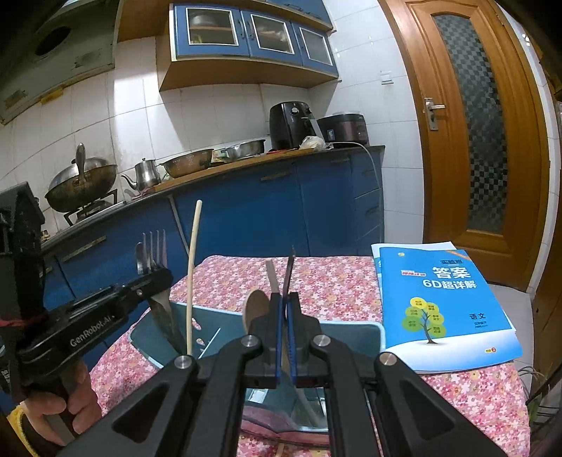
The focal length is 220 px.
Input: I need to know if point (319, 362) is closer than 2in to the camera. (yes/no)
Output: no
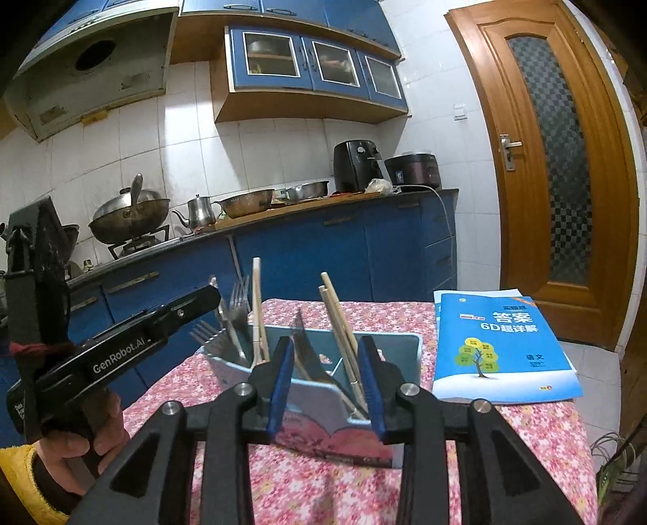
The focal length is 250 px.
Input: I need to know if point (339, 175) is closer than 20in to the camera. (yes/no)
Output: no
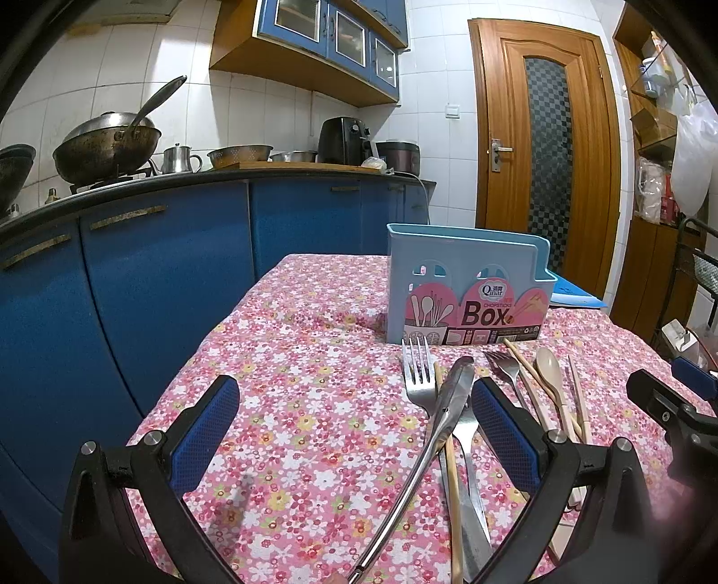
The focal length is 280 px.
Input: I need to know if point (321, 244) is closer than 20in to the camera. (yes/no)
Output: no
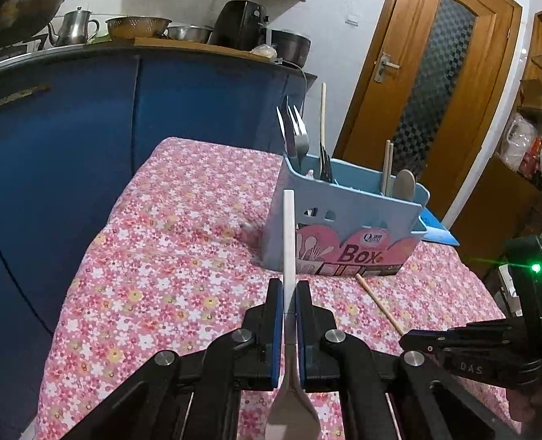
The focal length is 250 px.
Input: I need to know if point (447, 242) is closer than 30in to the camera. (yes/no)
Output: yes
